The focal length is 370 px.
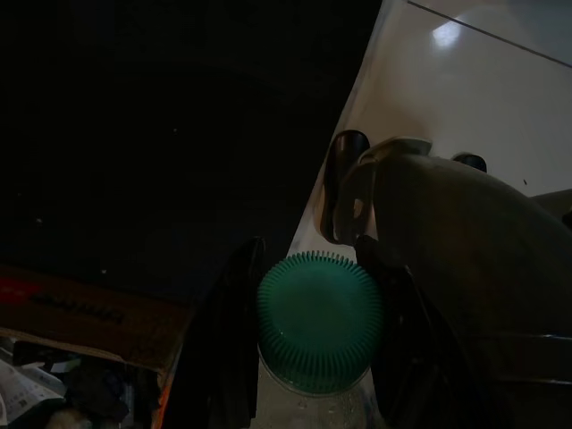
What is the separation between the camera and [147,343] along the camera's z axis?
0.554 metres

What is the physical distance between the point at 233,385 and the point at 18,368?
0.638 metres

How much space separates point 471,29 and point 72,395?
84.6 centimetres

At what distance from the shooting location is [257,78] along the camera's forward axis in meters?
0.584

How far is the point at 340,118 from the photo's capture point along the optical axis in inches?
23.65

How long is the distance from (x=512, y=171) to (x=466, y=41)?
23.5 cm

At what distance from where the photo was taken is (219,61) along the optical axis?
0.574 meters

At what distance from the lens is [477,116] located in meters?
0.612

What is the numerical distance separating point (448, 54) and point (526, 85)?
144 millimetres

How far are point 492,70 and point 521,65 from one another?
0.047 metres

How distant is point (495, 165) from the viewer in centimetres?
63.0

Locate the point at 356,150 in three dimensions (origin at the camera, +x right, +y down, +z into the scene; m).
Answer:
(0.110, -0.099, 0.579)

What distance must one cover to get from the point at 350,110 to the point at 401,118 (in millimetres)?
87

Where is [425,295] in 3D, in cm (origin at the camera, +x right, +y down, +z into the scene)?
(3.1, 1.8, 8.1)

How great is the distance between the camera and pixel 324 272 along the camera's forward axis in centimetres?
8.9

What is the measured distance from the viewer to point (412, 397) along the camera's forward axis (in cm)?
7.3

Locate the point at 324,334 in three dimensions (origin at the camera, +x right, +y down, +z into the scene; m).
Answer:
(0.008, 0.027, 0.079)

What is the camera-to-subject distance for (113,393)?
1.790 feet
